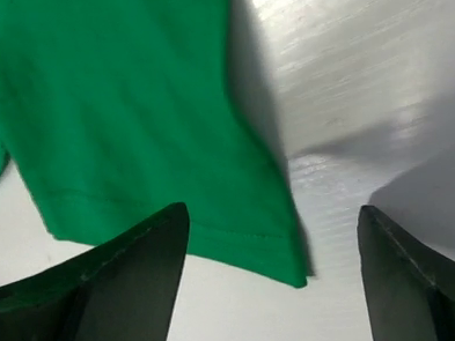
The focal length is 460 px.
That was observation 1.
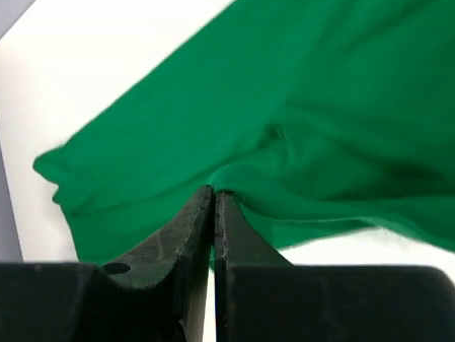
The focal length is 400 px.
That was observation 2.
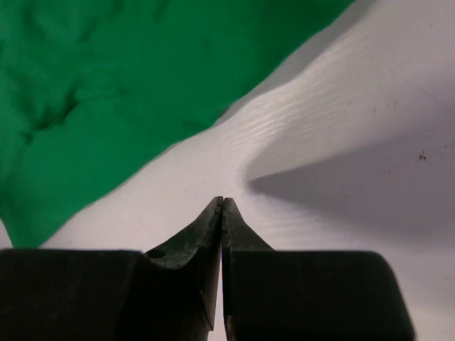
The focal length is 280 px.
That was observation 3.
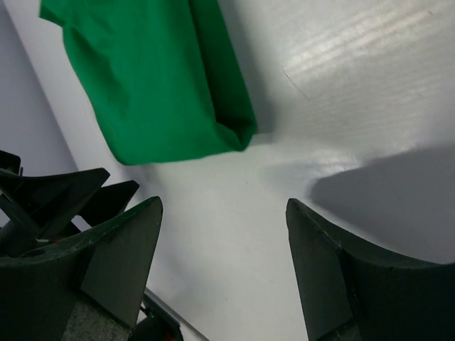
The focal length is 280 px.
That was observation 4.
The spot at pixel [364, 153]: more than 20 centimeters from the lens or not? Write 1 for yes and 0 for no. 0
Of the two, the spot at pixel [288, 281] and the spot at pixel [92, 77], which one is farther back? The spot at pixel [92, 77].
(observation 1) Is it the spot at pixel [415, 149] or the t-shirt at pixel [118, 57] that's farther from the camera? The t-shirt at pixel [118, 57].
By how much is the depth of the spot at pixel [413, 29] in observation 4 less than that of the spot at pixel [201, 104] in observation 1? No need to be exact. 7 centimeters.
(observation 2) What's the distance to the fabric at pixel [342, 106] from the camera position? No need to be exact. Around 30 centimeters.
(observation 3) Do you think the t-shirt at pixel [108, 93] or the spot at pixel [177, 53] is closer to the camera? The spot at pixel [177, 53].
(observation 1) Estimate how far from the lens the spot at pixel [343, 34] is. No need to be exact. Around 12 centimeters.
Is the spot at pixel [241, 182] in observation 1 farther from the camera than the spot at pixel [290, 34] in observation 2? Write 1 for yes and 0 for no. 0
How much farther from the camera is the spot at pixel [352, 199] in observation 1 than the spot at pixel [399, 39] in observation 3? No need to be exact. 5 centimeters.
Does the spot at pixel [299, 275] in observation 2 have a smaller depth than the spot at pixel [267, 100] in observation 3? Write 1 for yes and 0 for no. 1
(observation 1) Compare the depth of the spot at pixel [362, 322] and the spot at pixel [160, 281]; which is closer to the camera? The spot at pixel [160, 281].
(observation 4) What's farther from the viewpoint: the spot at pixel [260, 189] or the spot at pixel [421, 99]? The spot at pixel [260, 189].
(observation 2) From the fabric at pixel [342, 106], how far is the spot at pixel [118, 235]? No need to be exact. Around 35 centimeters.
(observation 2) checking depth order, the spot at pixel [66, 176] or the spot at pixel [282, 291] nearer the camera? The spot at pixel [282, 291].
